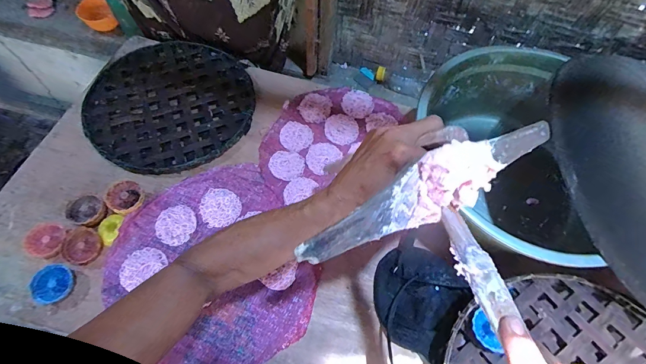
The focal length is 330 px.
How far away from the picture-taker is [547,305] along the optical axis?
0.499 metres

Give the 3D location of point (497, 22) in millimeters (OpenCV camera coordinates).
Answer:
(384, -350, 727)

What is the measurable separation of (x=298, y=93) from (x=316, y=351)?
0.544 meters

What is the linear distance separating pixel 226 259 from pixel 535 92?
0.685 m

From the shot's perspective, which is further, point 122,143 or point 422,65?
point 422,65

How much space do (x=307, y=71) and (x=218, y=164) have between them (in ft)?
1.183

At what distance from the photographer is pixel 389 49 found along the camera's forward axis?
2.837ft

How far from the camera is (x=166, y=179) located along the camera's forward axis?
2.111 feet

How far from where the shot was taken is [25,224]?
57.8cm

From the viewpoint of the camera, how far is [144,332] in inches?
10.83

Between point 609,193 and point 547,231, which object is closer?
point 609,193

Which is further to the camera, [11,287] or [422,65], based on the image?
[422,65]

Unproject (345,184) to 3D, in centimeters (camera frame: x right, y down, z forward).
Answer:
(2.4, 0.2, 34.9)

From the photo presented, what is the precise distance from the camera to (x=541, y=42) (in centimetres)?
72.8

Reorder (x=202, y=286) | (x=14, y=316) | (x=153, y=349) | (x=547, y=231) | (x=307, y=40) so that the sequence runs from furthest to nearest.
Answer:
(x=307, y=40) > (x=547, y=231) > (x=14, y=316) > (x=202, y=286) > (x=153, y=349)

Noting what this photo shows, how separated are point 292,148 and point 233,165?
5.03 inches

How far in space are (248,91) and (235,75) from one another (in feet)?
0.178

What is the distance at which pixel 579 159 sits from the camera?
471 mm

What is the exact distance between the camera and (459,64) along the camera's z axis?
0.608m

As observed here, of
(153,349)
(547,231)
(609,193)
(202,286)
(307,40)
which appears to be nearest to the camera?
(153,349)

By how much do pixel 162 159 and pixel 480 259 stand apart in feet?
1.968

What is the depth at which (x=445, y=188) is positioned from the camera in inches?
11.32

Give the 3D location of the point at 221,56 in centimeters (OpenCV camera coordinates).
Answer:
(-24.7, -30.6, 80.3)
